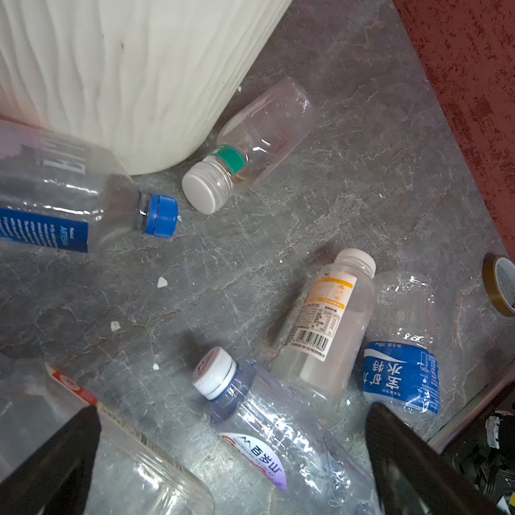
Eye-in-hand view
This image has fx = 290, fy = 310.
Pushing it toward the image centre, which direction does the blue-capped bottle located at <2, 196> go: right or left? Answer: right
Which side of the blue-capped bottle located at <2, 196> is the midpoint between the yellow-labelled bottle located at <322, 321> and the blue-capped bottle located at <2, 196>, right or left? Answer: right
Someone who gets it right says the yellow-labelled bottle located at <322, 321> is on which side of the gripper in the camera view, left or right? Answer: right
